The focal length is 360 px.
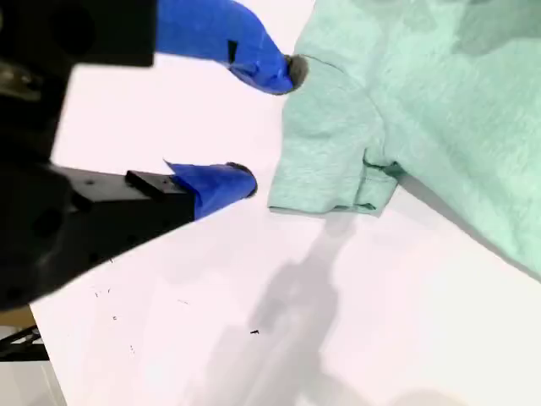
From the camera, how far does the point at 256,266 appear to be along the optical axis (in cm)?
19.3

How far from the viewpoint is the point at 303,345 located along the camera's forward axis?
0.165m

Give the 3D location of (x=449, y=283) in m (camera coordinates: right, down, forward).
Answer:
(0.060, 0.036, 0.138)

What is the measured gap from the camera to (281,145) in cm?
20.5

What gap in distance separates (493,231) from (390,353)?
0.211 ft

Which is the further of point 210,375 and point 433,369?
point 210,375

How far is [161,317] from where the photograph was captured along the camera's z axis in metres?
0.225

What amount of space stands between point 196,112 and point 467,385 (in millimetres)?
230

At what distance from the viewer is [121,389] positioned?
0.229m

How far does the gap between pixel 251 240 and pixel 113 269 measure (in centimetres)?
13.1

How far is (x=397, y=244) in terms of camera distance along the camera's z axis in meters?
0.153

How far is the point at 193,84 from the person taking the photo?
0.271 m

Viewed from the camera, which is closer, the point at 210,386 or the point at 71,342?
the point at 210,386

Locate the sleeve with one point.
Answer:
(326,160)

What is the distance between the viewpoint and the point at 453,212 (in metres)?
0.144

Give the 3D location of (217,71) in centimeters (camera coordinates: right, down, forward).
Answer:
(-5.0, -9.6, 25.8)

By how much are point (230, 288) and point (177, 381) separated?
2.49 inches

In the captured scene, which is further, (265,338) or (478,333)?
(265,338)
